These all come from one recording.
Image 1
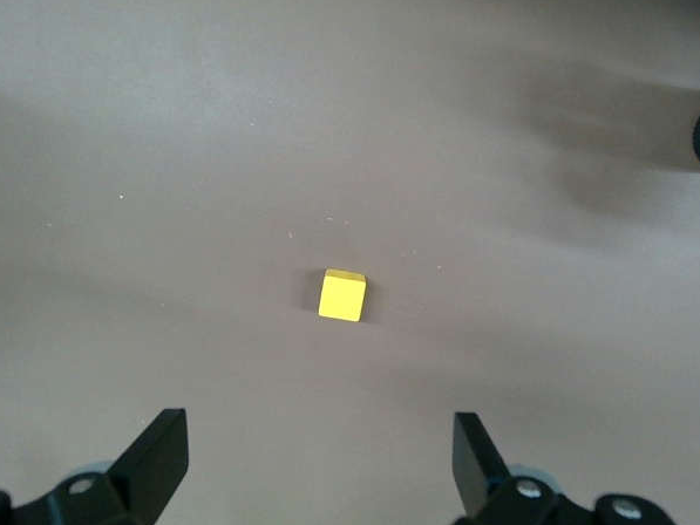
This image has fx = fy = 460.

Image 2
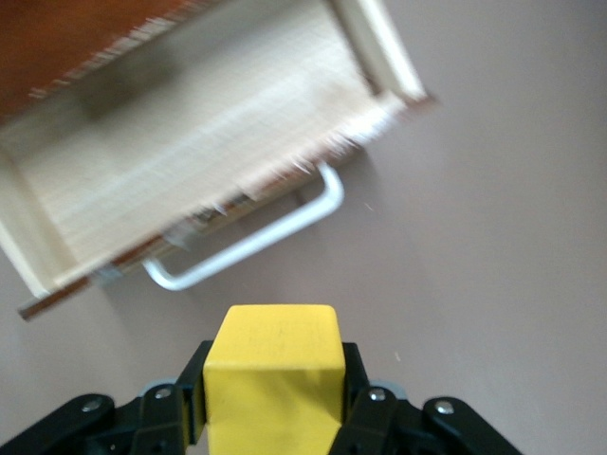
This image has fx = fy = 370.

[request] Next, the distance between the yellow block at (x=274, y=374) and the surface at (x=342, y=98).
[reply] 24.1 cm
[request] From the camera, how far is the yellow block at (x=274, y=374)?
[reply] 12.8 cm
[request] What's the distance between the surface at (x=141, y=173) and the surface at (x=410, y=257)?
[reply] 30.5 cm
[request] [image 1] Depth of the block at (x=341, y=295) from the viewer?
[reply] 53.7 cm
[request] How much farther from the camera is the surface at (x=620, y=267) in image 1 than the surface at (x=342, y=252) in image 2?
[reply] 13.2 cm
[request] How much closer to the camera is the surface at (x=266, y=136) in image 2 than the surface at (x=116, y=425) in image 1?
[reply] 32.0 cm
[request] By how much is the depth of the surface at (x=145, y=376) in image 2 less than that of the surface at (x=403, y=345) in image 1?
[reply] 14.0 cm
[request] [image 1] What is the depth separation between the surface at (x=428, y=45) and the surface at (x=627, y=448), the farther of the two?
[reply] 8.3 cm
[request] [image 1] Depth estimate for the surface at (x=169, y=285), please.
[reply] 59.0 cm
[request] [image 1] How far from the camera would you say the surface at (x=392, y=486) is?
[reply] 63.3 cm
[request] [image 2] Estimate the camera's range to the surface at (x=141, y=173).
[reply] 31.1 cm
